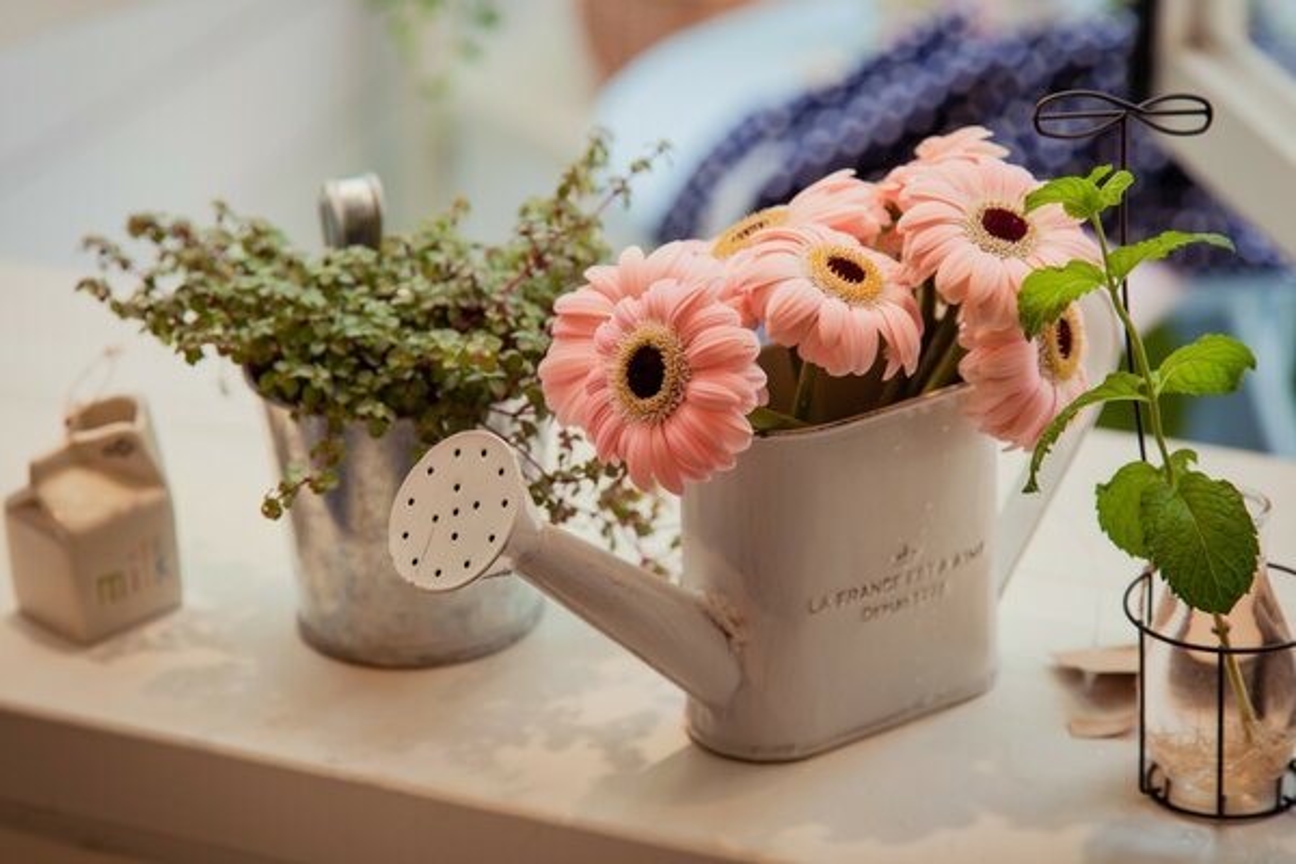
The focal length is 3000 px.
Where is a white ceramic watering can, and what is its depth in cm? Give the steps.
Pixel: (778, 564)
Edge pixels: (409, 577), (1018, 551)
Apparent size = √((1018 - 409)² + (577 - 551)²) = 610 px
True size ≈ 22.1 cm
Distance = focal length × true size / apparent size = 3000 × 22.1 / 610 = 108.7 cm
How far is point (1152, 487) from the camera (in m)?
1.018
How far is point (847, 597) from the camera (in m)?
1.090
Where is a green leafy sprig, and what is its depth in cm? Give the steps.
Pixel: (389, 329)
Edge pixels: (83, 281), (657, 502)
Apparent size = √((657 - 83)² + (502 - 281)²) = 615 px
True size ≈ 23.4 cm
Distance = focal length × true size / apparent size = 3000 × 23.4 / 615 = 114.1 cm
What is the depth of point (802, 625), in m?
1.088
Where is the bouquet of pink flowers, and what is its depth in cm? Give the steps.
Pixel: (826, 309)
Edge pixels: (545, 387), (1094, 245)
Apparent size = √((1094 - 545)² + (387 - 245)²) = 567 px
True size ≈ 19.6 cm
Distance = focal length × true size / apparent size = 3000 × 19.6 / 567 = 103.7 cm
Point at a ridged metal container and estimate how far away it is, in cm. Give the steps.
Pixel: (366, 571)
Edge pixels: (266, 402), (461, 659)
Apparent size = √((461 - 266)² + (659 - 402)²) = 323 px
True size ≈ 12.6 cm
Distance = focal length × true size / apparent size = 3000 × 12.6 / 323 = 117.0 cm
